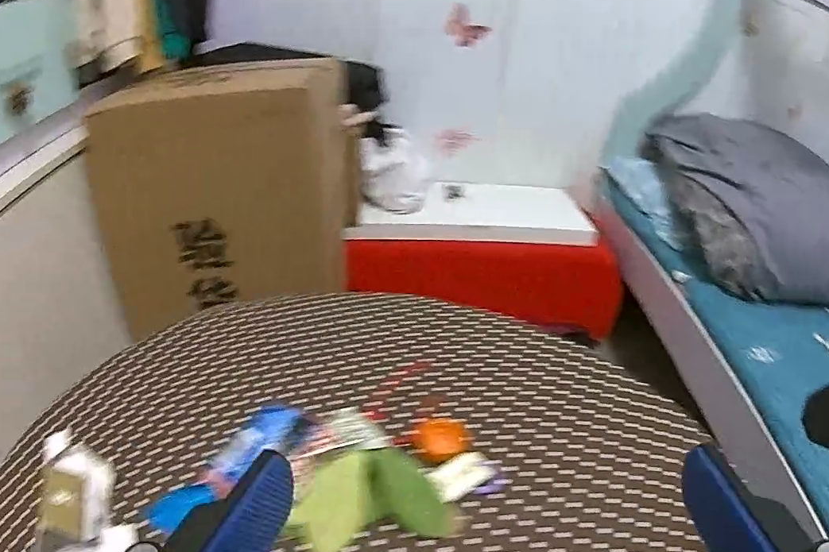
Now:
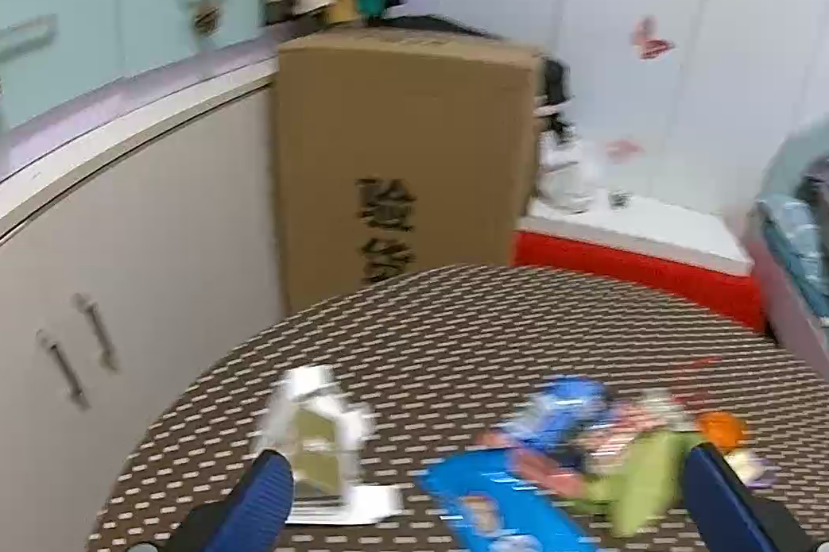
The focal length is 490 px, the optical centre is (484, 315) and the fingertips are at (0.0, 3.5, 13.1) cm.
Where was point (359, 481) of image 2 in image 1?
[109, 523]
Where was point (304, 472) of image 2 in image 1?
[49, 522]
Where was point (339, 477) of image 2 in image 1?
[86, 523]
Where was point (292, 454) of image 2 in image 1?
[45, 507]
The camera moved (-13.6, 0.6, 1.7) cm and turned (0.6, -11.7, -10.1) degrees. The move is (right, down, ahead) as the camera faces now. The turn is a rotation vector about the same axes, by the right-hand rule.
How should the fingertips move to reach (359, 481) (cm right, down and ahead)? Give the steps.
Same point in image 1: (109, 523)
Lens distortion: too large to triangulate
Depth: about 24.5 cm
Right of the camera: about -6.7 cm
Down from the camera: about 8.9 cm
Offset = (right, down, depth) - fingertips = (-6.7, 8.9, 24.5) - (0.0, 3.5, 13.1) = (-6.7, 5.4, 11.4) cm
Would closing now pinch that exact spot? no
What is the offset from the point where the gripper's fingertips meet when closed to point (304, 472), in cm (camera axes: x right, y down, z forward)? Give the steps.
Same point in image 1: (49, 522)
Lens distortion: too large to triangulate
Depth: about 19.8 cm
Right of the camera: about -8.0 cm
Down from the camera: about 6.9 cm
Offset = (right, down, depth) - fingertips = (-8.0, 6.9, 19.8) - (0.0, 3.5, 13.1) = (-8.0, 3.4, 6.7) cm
Would closing now pinch that exact spot? no
